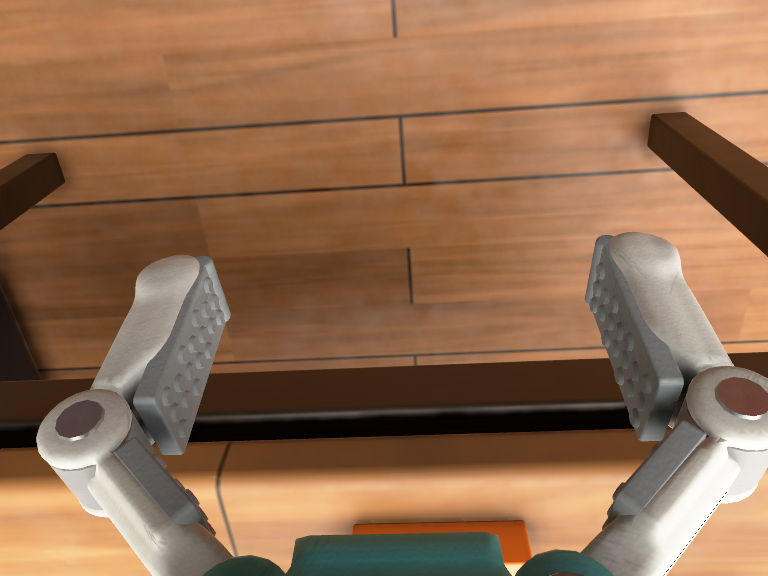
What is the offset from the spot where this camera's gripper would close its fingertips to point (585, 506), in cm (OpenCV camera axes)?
(11.0, 12.6, 23.5)

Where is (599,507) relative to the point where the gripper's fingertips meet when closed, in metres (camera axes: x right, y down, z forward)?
(0.118, 0.127, 0.235)

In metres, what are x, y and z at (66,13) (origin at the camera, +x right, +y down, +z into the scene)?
(-0.489, -0.423, 0.966)

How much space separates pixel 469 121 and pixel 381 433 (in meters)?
0.720

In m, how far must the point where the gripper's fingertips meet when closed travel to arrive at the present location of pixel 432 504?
0.271

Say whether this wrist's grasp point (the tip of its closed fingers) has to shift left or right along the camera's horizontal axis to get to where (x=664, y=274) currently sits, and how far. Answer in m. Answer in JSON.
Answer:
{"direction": "right", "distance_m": 0.042}

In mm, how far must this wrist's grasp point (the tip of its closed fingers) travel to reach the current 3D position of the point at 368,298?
1081

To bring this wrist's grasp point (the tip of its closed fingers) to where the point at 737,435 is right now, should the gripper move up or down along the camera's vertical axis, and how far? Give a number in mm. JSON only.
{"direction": "down", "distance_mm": 22}

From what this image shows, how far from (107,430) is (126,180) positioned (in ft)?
3.646

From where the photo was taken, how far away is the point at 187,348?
0.105m

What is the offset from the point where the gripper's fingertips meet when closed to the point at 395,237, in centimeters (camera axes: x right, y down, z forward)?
(1.7, -8.9, 101.5)

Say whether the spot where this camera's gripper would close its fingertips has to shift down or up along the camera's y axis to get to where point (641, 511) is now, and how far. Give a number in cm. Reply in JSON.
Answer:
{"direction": "down", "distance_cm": 2.9}

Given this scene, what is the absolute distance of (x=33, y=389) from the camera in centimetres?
46.4

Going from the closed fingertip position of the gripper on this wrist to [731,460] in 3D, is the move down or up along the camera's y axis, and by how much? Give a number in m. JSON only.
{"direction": "down", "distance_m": 0.025}

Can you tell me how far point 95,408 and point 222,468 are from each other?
0.964 feet

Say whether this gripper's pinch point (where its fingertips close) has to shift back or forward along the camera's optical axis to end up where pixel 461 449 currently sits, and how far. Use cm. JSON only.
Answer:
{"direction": "forward", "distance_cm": 24.4}

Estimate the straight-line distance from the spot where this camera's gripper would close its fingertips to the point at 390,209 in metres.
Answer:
0.997

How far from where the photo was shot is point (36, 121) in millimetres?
1052

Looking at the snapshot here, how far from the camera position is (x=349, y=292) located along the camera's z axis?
3.923 ft

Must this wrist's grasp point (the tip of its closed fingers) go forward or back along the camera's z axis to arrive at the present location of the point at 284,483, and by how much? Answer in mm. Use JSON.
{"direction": "forward", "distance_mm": 237}
